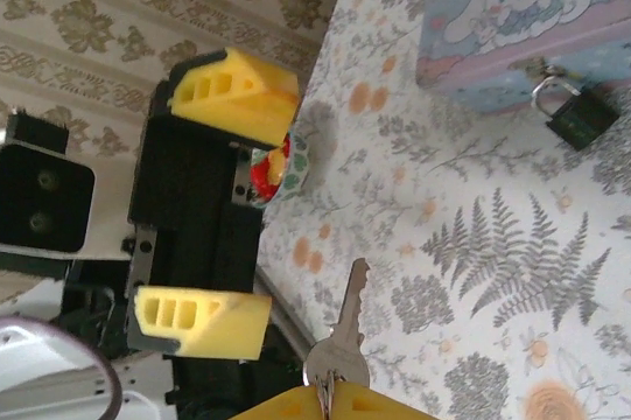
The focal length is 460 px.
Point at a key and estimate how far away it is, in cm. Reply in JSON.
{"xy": [335, 355], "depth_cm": 10.1}
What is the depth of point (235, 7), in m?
0.655
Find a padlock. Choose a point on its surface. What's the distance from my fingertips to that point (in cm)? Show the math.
Where the fingertips would meet: pixel (325, 406), depth ~ 9.3 cm
Padlock: pixel (584, 117), depth ~ 28.2 cm
Ahead = object depth - fingertip depth = 28.2 - 9.3 = 18.9 cm
Right of the fingertips ~ 16.5 cm
Down from the fingertips ~ -10.8 cm
Total distance = sqrt(ahead**2 + right**2 + down**2) = sqrt(18.9**2 + 16.5**2 + (-10.8)**2) = 27.3 cm
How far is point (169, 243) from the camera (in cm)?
22.8
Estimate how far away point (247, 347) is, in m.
0.178
